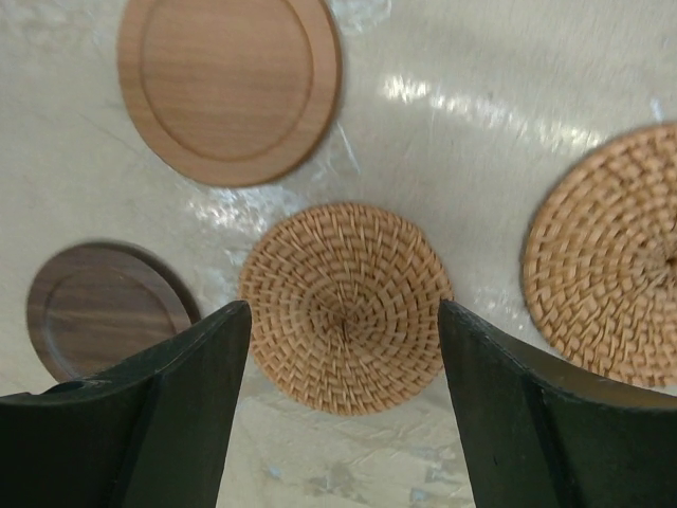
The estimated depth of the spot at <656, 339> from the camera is 17 centimetres.
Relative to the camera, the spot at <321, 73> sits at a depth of 16 centimetres.
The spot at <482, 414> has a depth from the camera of 10 centimetres.
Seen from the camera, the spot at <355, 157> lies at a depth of 17 centimetres.
